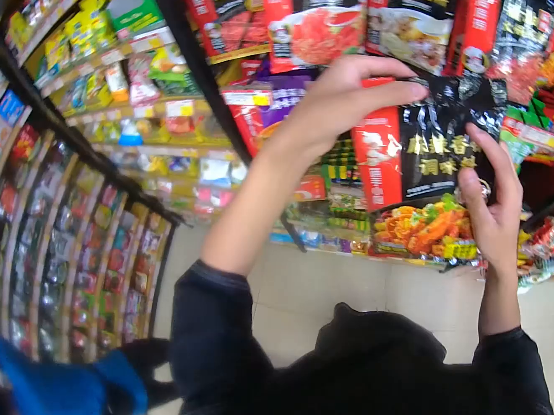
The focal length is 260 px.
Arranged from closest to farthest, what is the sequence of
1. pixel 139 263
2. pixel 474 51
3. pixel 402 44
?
pixel 474 51, pixel 402 44, pixel 139 263

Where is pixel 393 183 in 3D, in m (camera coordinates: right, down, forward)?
(0.116, -0.024, 0.238)

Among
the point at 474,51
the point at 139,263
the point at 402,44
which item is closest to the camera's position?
the point at 474,51

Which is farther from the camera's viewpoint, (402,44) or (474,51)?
(402,44)

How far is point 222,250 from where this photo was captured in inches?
12.16

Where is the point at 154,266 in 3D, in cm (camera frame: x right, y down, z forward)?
(-90.3, 42.0, 168.3)

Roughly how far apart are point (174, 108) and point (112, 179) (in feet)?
3.685

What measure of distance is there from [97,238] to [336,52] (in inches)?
57.27

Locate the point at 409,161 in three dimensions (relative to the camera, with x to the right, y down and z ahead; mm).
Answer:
(124, -45, 218)

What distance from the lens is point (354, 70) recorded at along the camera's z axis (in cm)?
20.3

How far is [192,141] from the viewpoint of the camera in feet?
2.401

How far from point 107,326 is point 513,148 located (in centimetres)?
196.2

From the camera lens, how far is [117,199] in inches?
53.96

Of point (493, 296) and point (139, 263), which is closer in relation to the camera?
point (493, 296)

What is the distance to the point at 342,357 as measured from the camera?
37.6 cm

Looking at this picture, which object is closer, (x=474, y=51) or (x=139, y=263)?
(x=474, y=51)

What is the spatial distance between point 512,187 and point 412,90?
0.134 meters

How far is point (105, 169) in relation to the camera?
4.237 ft

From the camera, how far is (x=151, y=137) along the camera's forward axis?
77.8 cm

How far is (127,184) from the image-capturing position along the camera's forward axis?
1.409 m

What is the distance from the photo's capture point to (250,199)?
27.2 centimetres

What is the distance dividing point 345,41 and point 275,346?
1.176 meters

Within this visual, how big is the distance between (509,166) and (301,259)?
4.748 ft
